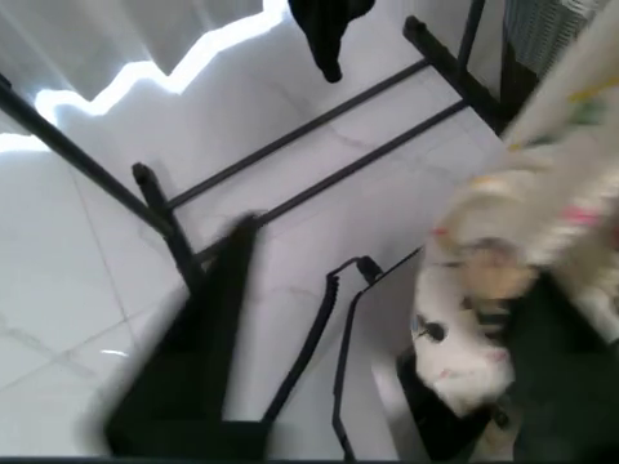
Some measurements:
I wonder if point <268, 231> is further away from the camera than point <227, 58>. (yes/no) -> no
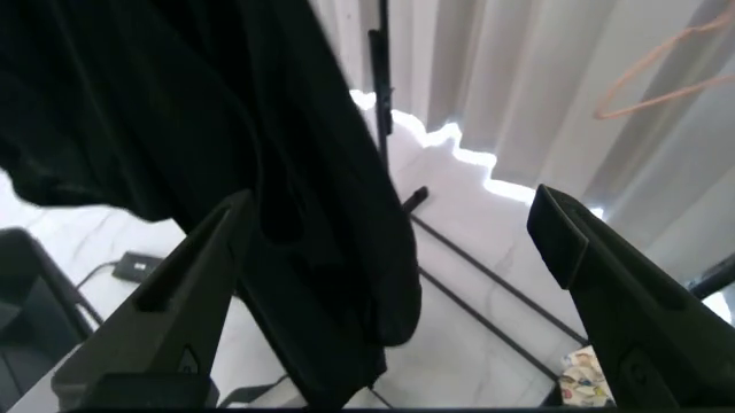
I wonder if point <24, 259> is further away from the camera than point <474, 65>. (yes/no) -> no
